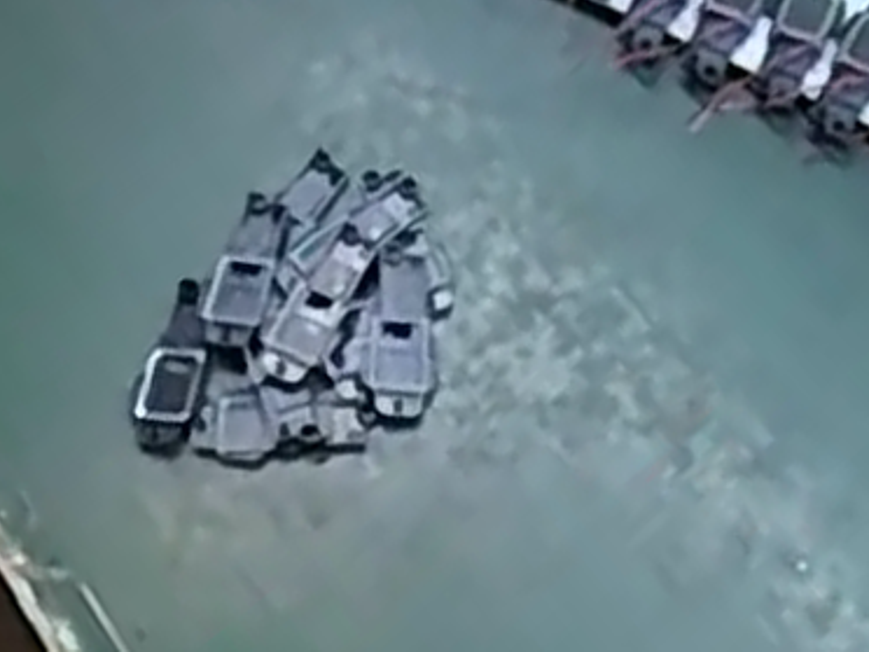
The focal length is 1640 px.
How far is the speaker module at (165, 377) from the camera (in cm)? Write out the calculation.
Edges: (201, 285), (138, 446)
Actual size: about 3.9 cm
Size in pixels = sqrt((201 - 138)^2 + (446 - 285)^2) = 173 px
Distance from the camera = focal length * actual size / size in pixels = 1640 * 3.9 / 173 = 37.0 cm
